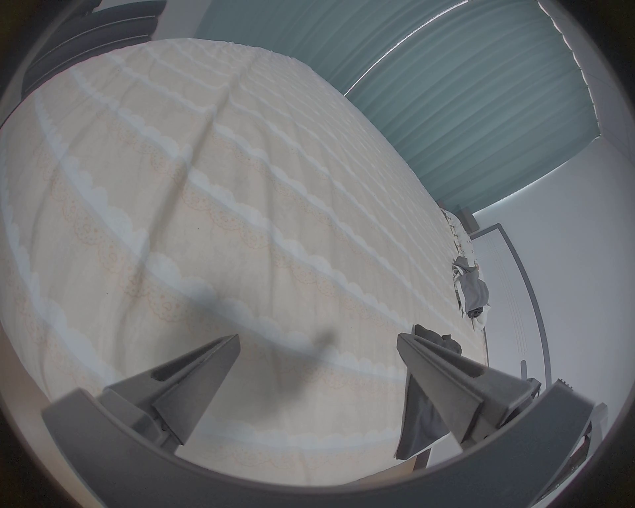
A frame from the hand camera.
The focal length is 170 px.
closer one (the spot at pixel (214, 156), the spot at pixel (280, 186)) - the spot at pixel (214, 156)
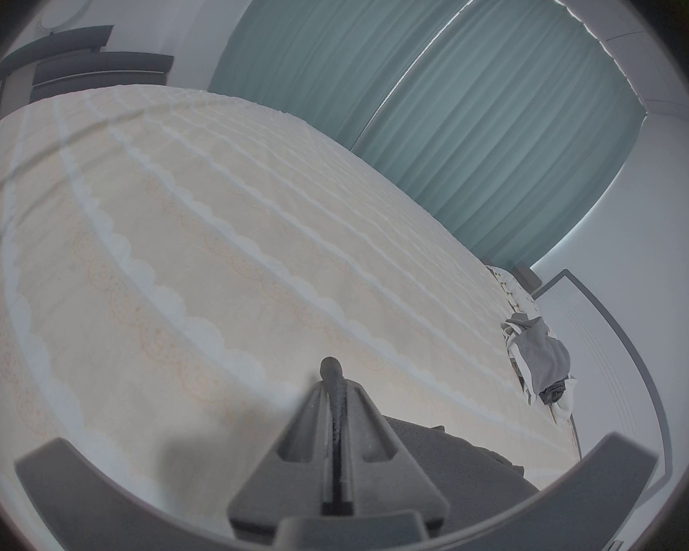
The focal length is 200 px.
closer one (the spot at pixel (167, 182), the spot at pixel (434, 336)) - the spot at pixel (167, 182)
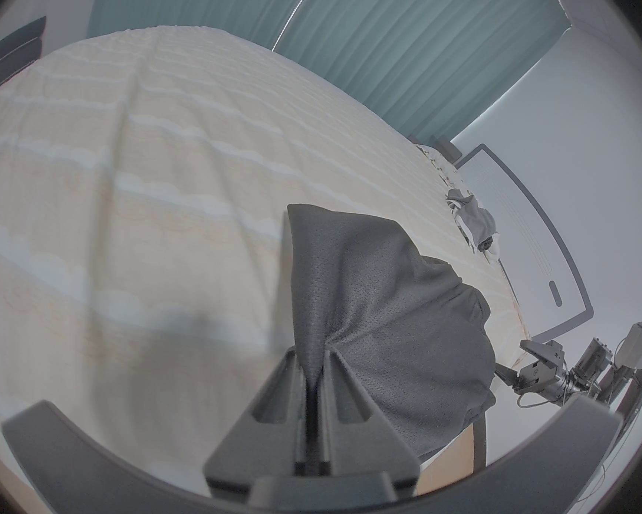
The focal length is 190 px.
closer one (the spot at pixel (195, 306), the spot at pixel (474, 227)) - the spot at pixel (195, 306)
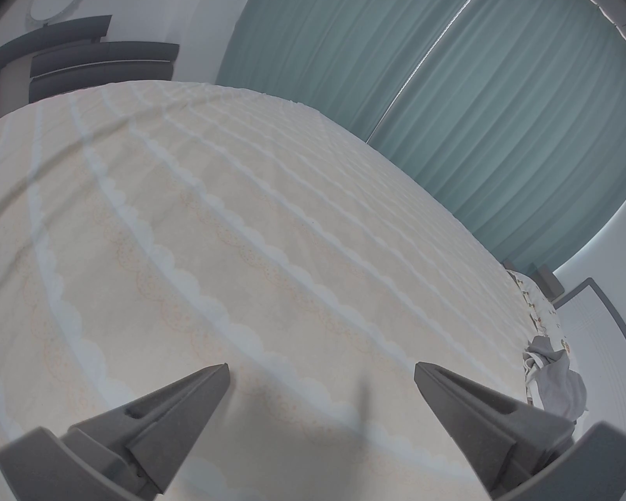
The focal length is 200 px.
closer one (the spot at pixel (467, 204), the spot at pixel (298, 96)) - the spot at pixel (467, 204)
